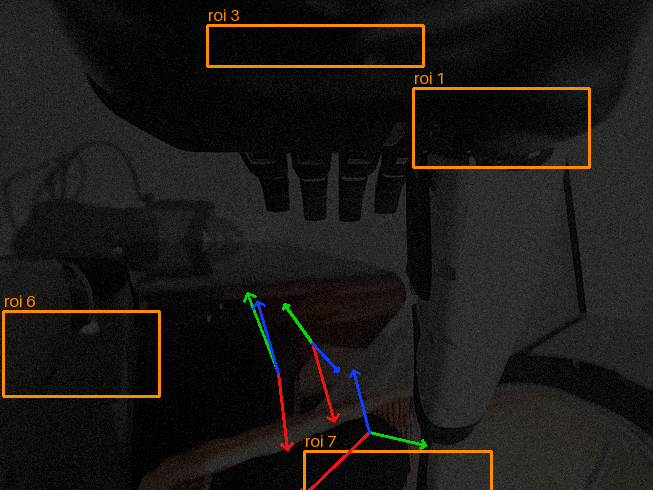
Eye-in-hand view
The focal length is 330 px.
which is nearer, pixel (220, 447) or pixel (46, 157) Pixel (220, 447).
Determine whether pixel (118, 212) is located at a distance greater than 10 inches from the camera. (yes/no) Yes.
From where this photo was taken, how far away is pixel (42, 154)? 16.2 inches.
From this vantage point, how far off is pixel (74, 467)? 15.9 inches.
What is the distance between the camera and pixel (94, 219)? 17.3 inches.
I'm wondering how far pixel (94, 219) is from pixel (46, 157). 3.6 inches.
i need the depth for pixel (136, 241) 18.3 inches.
